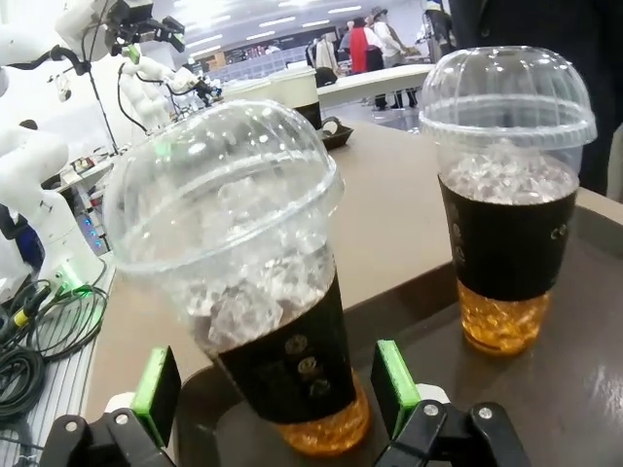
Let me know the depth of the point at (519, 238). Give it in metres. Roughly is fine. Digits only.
0.15

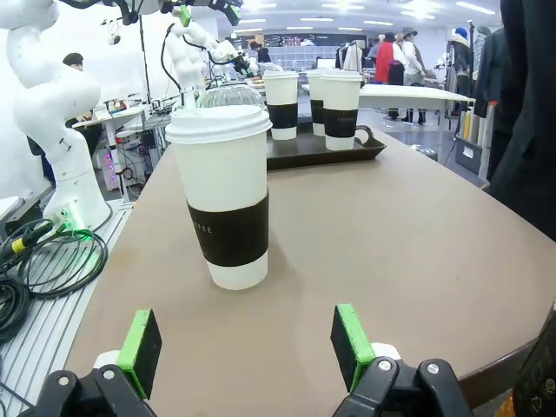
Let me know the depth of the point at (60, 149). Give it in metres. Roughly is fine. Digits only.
0.59

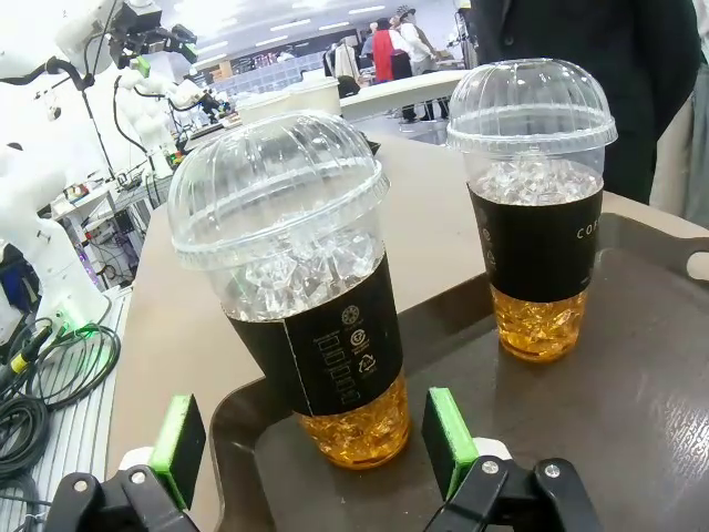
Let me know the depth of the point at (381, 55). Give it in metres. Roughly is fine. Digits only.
5.44

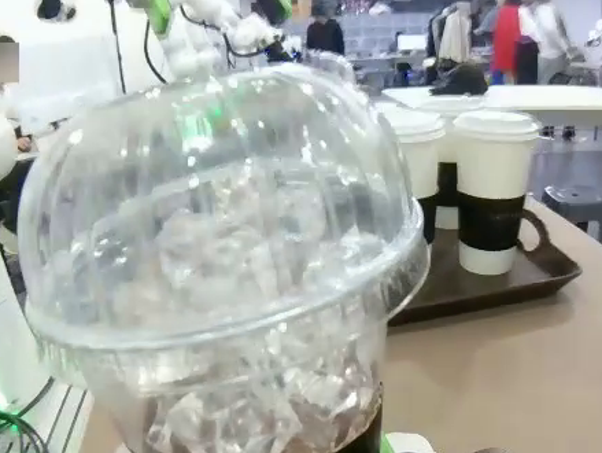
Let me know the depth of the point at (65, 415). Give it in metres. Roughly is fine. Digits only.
0.58

